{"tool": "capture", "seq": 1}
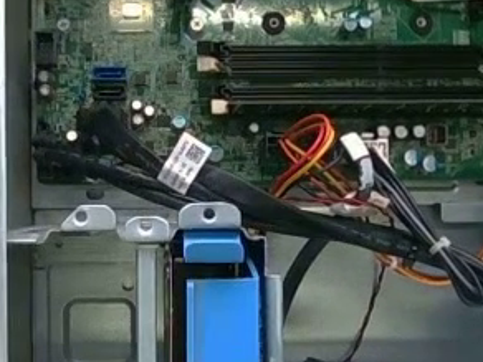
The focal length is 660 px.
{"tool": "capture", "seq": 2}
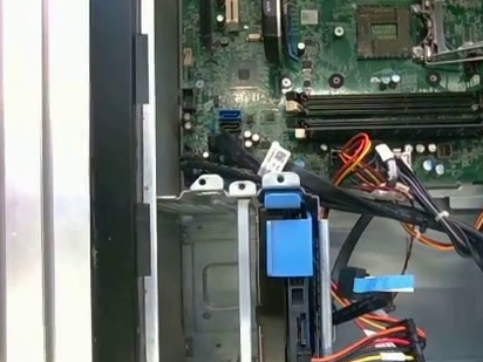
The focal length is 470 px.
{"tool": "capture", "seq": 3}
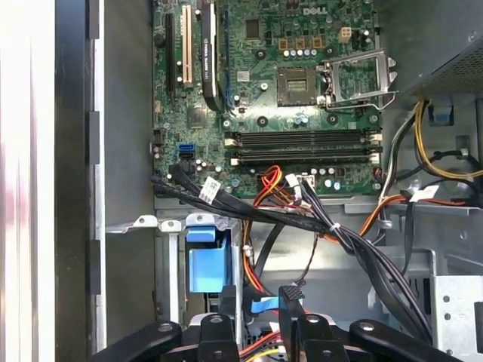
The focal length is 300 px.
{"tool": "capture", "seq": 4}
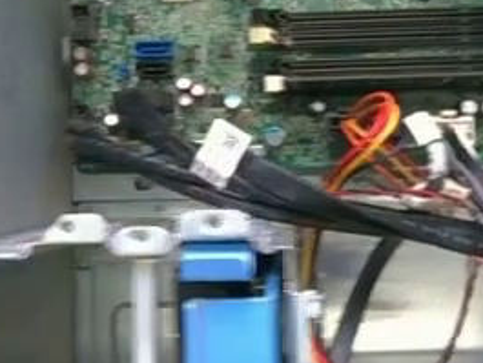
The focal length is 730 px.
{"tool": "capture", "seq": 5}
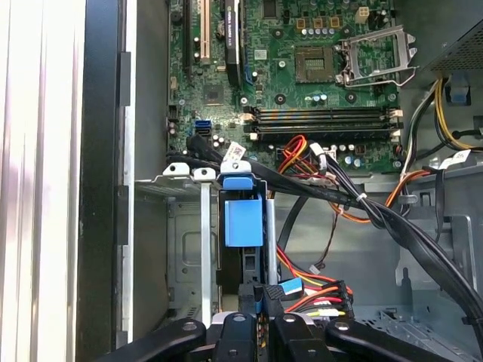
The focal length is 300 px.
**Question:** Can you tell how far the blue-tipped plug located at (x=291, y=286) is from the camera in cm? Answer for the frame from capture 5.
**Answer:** 16.7

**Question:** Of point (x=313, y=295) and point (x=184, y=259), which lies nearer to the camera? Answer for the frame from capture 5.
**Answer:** point (x=313, y=295)

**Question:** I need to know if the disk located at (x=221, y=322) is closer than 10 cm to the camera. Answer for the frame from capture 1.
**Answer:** Nope.

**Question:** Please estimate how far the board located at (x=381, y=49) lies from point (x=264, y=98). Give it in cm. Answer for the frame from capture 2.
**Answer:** 9.8

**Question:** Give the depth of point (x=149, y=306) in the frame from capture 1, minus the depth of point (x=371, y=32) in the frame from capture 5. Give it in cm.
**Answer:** -12.5

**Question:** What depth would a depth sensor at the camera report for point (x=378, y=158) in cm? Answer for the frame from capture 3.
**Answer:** 31.6

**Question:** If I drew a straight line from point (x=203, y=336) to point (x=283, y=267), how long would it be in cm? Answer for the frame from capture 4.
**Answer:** 2.7

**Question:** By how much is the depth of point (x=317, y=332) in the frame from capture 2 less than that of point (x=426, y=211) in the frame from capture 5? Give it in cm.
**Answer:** 3.9

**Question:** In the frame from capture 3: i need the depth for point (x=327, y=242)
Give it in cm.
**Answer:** 33.2

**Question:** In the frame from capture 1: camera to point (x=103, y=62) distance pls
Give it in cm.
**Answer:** 32.2

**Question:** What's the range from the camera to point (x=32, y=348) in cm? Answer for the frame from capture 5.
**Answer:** 32.1

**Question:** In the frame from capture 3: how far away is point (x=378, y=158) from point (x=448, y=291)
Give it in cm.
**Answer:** 17.4

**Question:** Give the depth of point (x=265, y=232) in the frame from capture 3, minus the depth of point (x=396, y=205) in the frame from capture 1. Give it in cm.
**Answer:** 4.9

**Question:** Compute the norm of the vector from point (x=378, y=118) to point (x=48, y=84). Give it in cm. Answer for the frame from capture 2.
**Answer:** 26.8

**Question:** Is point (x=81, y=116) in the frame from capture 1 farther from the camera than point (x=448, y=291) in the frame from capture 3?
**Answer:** Yep.

